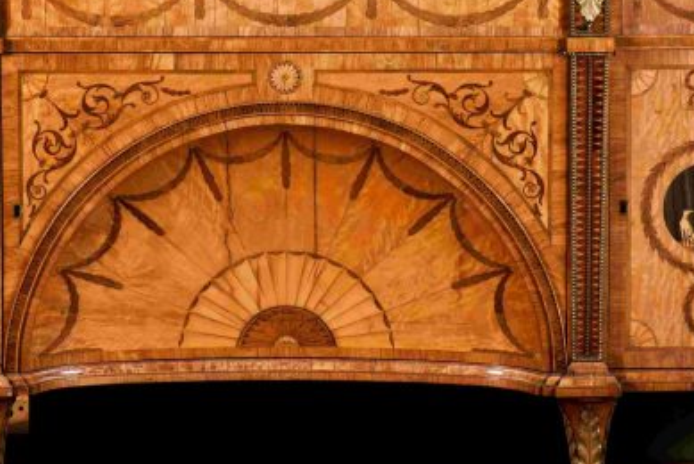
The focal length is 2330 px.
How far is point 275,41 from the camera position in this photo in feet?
13.3

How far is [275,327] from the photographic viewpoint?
423 centimetres

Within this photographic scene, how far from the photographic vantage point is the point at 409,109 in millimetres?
4073

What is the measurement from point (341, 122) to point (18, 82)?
0.57m

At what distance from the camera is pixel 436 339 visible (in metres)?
4.23

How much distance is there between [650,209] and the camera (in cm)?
412

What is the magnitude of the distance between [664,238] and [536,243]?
23 cm

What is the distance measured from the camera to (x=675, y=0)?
13.3 feet

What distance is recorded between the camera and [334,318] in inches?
167

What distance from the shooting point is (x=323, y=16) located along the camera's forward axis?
4.05m

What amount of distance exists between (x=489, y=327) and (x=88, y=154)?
2.59ft

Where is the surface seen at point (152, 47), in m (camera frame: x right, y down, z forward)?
(-0.34, -0.32, 4.04)

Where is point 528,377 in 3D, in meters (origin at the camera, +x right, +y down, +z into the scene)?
(0.32, 0.26, 4.18)

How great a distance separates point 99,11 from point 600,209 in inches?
37.0

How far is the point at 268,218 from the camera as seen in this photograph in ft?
13.9

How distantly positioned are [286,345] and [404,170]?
38 cm

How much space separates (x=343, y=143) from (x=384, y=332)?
351mm

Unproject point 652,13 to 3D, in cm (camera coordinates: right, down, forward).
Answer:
(53, -38, 406)
